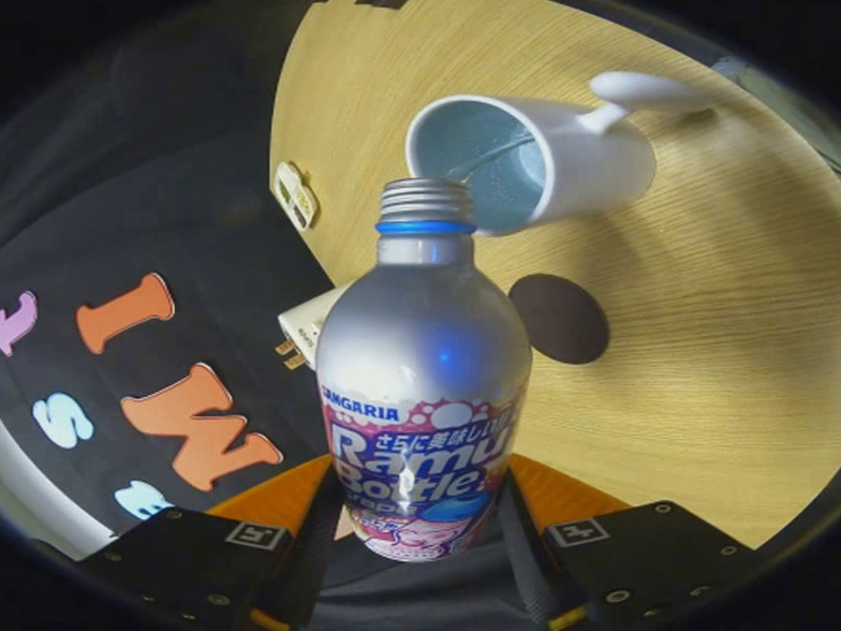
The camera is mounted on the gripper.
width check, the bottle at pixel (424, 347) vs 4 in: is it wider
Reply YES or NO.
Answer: NO
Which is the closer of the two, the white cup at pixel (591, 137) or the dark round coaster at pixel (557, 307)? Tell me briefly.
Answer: The white cup.
